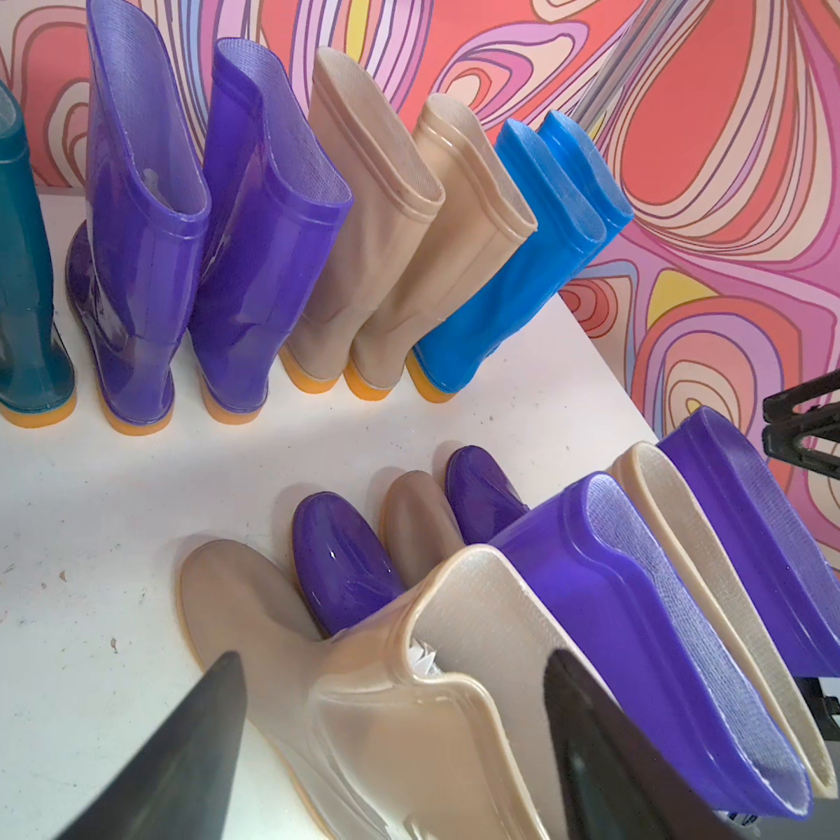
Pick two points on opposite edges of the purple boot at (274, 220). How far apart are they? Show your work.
Physical span ≈ 26.5 cm
Edges: (258, 412), (287, 79)
Span in the image = sqrt((287 - 258)^2 + (412 - 79)^2) = 334 px
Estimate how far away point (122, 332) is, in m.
0.34
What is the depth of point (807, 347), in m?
0.63
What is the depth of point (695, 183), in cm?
71.7
